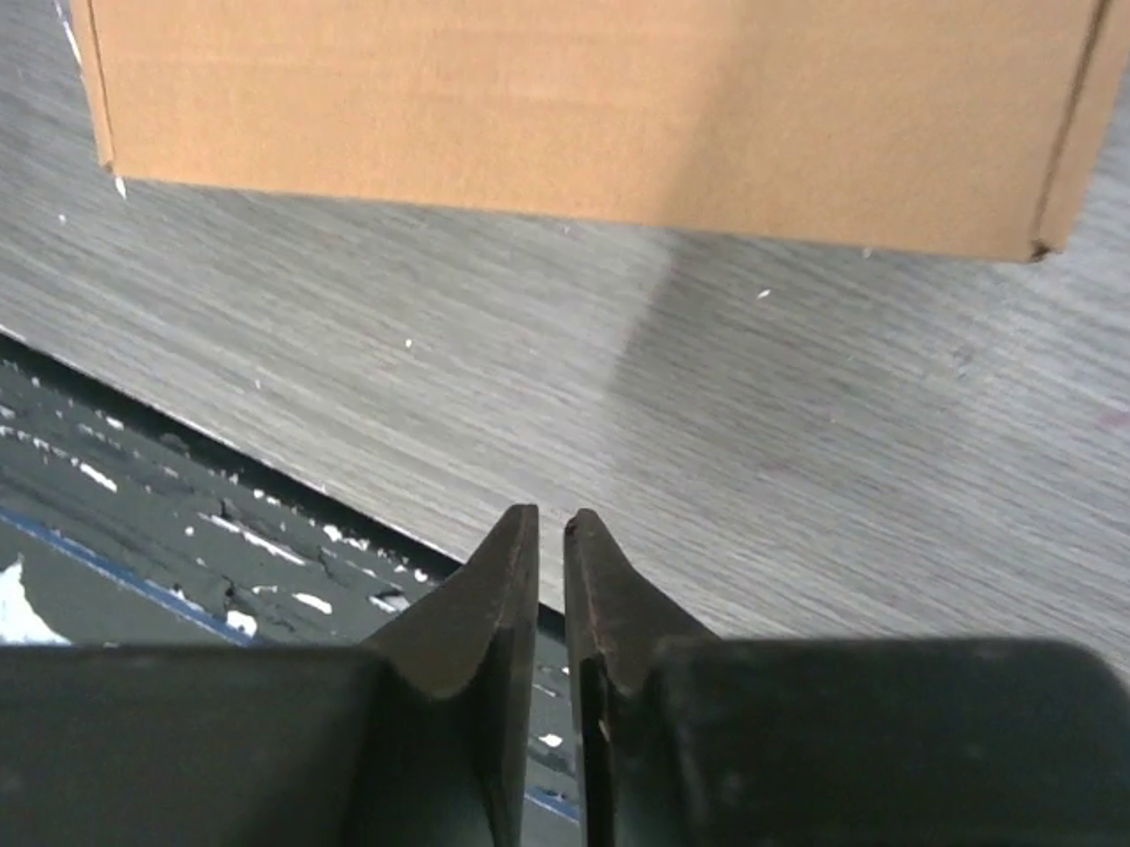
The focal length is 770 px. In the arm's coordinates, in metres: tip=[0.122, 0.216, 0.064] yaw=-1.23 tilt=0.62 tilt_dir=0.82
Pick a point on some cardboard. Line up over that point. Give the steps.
Cardboard: pixel (844, 122)
Going straight down, the gripper lands at: (614, 439)
Gap right in the image ≈ 0.046 m
Gap up in the image ≈ 0.074 m
Image right, in the arm's axes = (cos(yaw), sin(yaw)) = (cos(-1.23), sin(-1.23)) = (0.334, -0.942)
Image up, in the arm's axes = (-sin(yaw), cos(yaw)) = (0.942, 0.334)
Move = gap right × image right + gap up × image up = 0.046 × (0.334, -0.942) + 0.074 × (0.942, 0.334) = (0.085, -0.019) m
Goal = tip + move = (0.122, 0.216) + (0.085, -0.019) = (0.207, 0.197) m
Length of the move = √(0.085² + (-0.019)²) = 0.087 m
Already lined up (within 0.02 m)? 0.087 ≥ 0.02, so no
